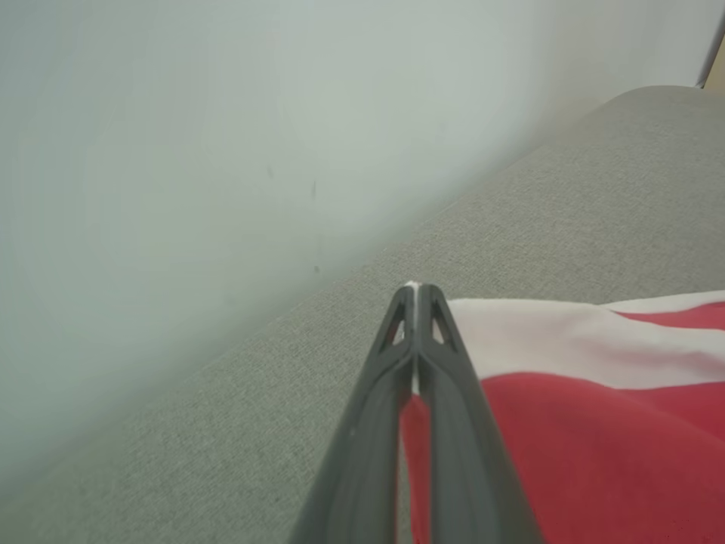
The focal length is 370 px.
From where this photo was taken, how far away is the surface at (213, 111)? 11.8 inches.
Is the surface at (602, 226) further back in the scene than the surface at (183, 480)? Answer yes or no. Yes.
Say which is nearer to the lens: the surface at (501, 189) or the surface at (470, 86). The surface at (501, 189).
